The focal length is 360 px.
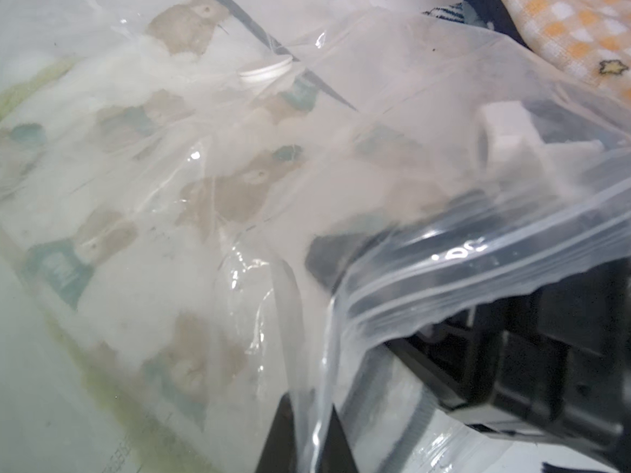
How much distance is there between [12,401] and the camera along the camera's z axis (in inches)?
8.94

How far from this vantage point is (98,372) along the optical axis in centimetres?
23.9

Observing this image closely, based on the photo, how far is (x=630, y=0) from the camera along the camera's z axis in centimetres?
28.0

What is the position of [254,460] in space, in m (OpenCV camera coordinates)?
(-0.035, 0.118, 0.217)

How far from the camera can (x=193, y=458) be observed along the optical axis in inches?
8.96

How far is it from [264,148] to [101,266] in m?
0.142

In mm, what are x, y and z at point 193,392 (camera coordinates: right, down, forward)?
(-76, 90, 234)

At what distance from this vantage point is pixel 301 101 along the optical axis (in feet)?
1.022

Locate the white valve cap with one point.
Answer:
[266,71]

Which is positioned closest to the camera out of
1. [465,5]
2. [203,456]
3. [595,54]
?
[203,456]

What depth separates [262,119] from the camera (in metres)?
0.297

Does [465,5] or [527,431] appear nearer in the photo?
[527,431]

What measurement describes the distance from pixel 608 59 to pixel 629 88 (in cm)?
2.8

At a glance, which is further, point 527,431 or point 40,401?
point 40,401

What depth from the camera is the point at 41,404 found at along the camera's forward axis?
228mm

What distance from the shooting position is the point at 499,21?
0.315 metres

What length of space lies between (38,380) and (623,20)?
1.546 feet

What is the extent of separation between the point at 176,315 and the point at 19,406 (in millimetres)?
102
